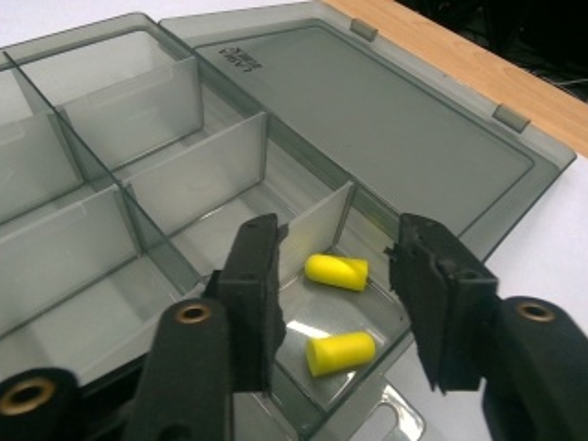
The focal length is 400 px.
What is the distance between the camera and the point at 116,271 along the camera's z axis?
0.16 m

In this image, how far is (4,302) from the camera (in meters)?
0.13

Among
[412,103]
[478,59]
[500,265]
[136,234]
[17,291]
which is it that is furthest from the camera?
[478,59]

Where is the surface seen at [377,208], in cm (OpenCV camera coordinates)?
(2.9, -0.4, 13.7)

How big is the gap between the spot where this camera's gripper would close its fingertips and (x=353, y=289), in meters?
0.05

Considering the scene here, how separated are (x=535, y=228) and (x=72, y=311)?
20.8 cm

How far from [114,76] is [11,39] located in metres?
0.10

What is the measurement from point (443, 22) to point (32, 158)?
5.869ft

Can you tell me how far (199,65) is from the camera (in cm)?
18.1

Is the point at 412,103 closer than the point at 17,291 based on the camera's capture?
No

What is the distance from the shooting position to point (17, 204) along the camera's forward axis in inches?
6.51

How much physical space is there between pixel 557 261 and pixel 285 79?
0.17m

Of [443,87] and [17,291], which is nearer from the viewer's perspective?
[17,291]

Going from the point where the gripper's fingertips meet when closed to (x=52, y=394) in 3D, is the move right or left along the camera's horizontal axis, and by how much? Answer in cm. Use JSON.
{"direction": "left", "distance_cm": 4.3}

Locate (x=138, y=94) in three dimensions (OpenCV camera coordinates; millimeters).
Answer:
(-66, -54, 172)

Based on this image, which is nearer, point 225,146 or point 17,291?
point 17,291

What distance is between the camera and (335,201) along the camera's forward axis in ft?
0.46

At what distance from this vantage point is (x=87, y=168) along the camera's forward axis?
16.7 centimetres

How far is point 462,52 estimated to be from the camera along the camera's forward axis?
328mm

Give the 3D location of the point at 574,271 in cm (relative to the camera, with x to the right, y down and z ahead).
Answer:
(13.0, 2.3, 18.1)

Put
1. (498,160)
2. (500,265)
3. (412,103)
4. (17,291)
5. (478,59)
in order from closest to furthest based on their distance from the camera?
(17,291)
(500,265)
(498,160)
(412,103)
(478,59)

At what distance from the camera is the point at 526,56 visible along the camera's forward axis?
1.63 metres

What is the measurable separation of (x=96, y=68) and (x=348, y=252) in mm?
150

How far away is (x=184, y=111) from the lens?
19.5 cm

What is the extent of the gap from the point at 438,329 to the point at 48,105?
0.16 meters

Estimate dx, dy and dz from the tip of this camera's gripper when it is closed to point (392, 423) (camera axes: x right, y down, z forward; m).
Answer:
(0.020, 0.060, 0.017)

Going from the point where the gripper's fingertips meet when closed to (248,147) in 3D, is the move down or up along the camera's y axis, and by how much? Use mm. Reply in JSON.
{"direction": "up", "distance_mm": 37}
